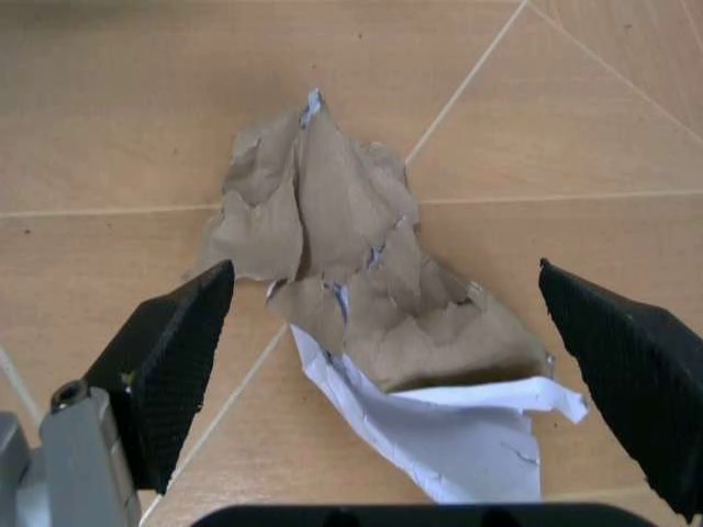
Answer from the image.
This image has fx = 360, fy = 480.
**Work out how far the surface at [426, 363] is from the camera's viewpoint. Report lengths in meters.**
0.203 meters

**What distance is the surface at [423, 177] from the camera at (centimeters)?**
26.9 centimeters

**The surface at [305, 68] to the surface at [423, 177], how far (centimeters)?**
11.8 centimeters

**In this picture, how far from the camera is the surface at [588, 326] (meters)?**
0.096 meters

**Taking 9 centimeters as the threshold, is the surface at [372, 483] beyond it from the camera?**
yes

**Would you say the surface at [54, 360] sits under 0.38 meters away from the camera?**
yes

